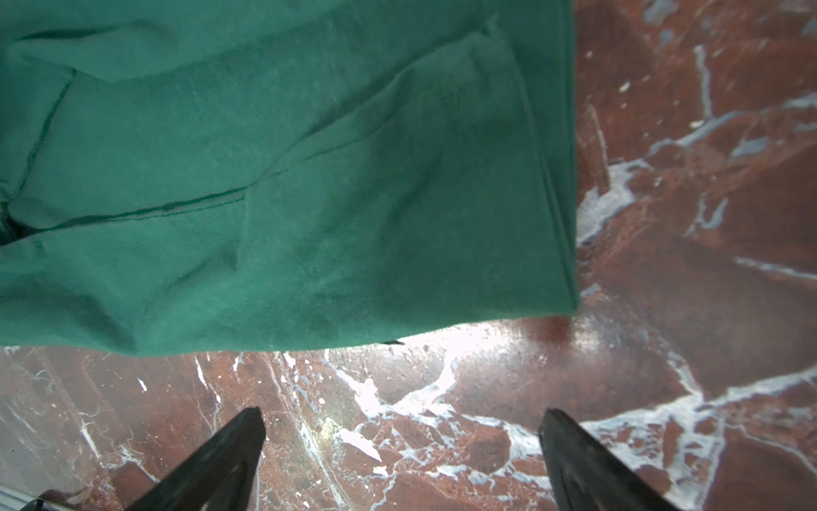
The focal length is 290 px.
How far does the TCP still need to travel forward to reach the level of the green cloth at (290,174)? roughly 5.9 cm
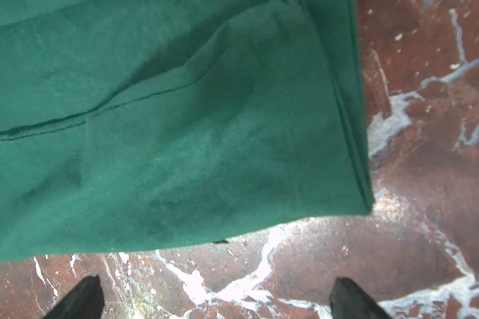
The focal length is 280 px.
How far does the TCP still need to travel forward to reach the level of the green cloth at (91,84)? roughly 8.8 cm
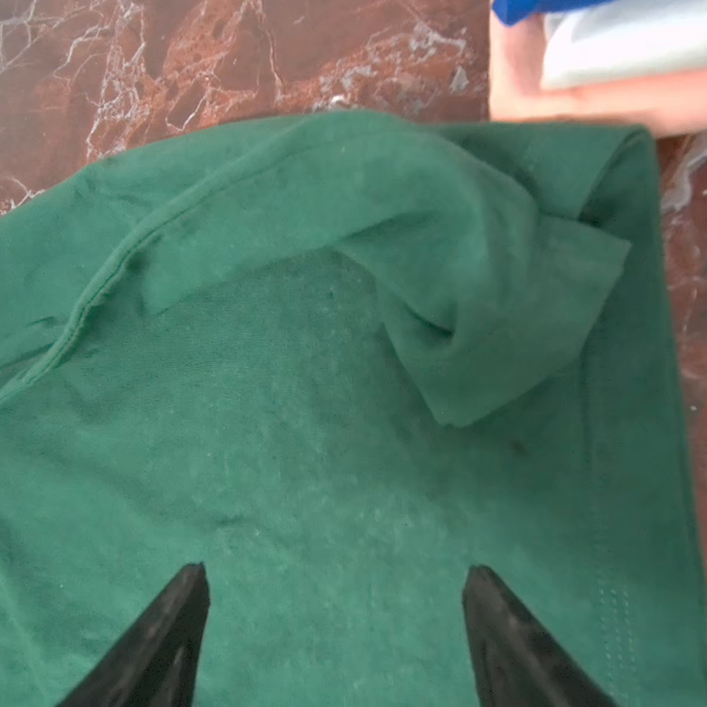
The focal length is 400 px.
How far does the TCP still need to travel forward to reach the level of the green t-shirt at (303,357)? roughly 8.6 cm
